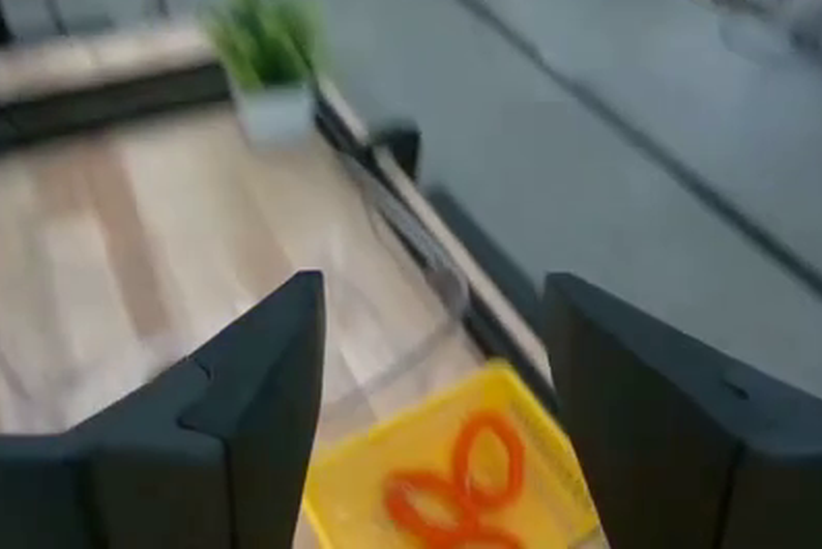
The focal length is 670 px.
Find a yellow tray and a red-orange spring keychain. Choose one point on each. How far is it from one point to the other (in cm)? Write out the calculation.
Yellow tray: at (406, 442), depth ≈ 42.0 cm
Red-orange spring keychain: at (473, 500), depth ≈ 40.8 cm
Offset in the image plane ≈ 5.1 cm
Depth offset = 42.0 - 40.8 = 1.2 cm
Total distance = sqrt(offset in the image plane^2 + depth offset^2) = sqrt(5.1^2 + 1.2^2) = 5.2 cm
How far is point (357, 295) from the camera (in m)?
0.532
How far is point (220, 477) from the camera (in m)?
0.056
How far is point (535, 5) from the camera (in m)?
2.898
